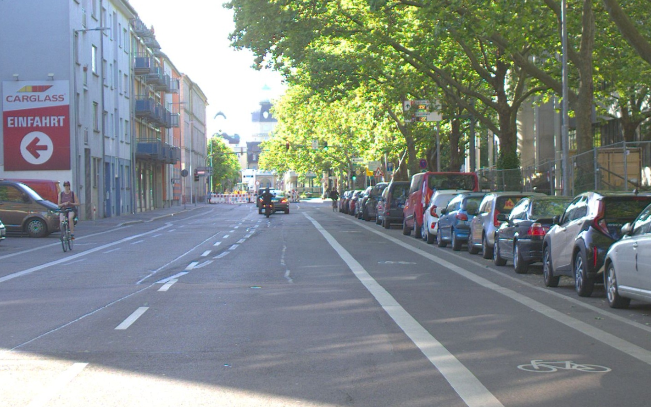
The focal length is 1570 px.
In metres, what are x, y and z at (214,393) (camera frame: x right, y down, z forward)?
(-0.84, 1.42, 11.86)

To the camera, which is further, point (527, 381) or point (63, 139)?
point (63, 139)

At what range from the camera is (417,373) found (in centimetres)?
1324

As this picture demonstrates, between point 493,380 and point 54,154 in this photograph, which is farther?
point 54,154

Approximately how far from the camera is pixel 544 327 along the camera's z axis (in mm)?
17507

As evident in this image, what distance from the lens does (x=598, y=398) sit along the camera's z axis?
1167cm

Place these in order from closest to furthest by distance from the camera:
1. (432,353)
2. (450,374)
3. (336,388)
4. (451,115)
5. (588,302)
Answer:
(336,388) < (450,374) < (432,353) < (588,302) < (451,115)

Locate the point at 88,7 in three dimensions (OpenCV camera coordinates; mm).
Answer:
(-10951, -9008, 72413)

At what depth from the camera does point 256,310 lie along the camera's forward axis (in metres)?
19.3

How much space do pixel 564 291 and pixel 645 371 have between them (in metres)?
9.80

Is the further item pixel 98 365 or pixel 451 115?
pixel 451 115

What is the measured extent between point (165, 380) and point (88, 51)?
60.2m

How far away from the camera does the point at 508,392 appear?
469 inches

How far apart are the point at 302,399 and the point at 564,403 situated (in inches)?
75.7

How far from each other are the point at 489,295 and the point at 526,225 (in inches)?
282

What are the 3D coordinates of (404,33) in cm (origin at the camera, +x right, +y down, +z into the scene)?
(274, -581, 5434)

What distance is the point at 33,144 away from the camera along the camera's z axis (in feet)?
232

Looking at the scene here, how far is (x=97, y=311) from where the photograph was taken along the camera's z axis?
62.4ft

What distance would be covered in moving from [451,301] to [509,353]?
640cm

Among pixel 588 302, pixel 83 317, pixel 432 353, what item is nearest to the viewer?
pixel 432 353

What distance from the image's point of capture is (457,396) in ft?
38.7

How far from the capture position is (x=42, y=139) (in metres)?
70.8

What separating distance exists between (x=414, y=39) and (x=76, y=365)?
52350 millimetres
